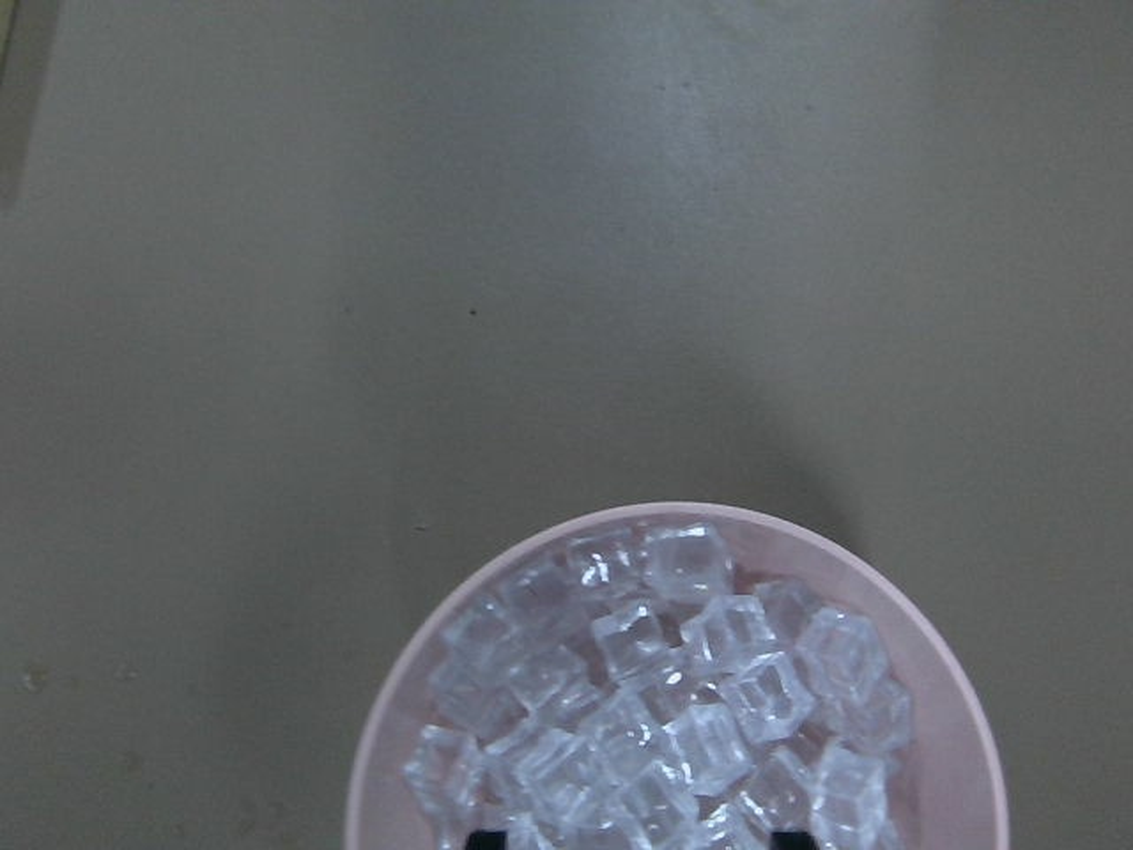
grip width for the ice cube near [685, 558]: 3.0 cm
